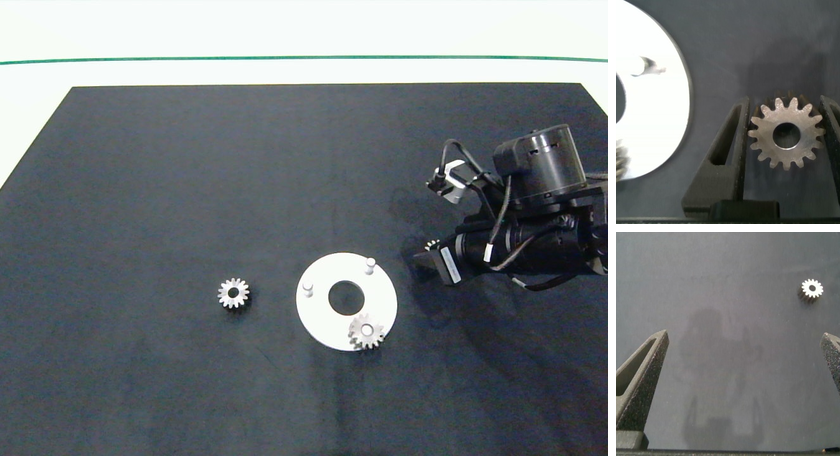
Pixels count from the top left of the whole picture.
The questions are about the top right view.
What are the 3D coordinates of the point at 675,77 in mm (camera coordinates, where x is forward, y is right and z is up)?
(151, -36, 24)

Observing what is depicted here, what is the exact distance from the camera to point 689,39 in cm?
15.0

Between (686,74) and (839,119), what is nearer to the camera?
(839,119)

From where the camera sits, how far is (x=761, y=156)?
10.8 cm

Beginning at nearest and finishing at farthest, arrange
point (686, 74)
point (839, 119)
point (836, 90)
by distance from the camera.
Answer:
point (839, 119) < point (836, 90) < point (686, 74)

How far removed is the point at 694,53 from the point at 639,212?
14.7cm

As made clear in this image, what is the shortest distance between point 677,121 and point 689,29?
0.219ft

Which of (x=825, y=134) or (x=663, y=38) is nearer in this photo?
(x=825, y=134)

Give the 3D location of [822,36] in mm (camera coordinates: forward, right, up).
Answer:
(125, 63, 50)

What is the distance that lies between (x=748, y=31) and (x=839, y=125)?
0.088 m

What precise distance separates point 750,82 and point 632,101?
0.088m

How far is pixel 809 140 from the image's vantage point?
0.330 feet

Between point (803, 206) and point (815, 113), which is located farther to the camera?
point (803, 206)

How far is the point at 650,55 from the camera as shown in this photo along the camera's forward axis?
0.152m

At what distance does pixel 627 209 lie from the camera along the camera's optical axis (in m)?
0.196

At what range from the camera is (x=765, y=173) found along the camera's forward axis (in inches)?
6.13

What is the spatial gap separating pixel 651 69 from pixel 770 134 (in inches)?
3.38

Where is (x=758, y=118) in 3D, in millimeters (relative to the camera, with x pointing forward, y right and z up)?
(104, 16, -3)

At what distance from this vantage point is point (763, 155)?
0.352 ft

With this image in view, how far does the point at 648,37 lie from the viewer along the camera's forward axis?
15.0 cm

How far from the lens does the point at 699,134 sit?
16.4cm

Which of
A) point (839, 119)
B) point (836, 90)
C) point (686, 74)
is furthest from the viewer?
point (686, 74)

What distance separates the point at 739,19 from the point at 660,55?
0.060 metres
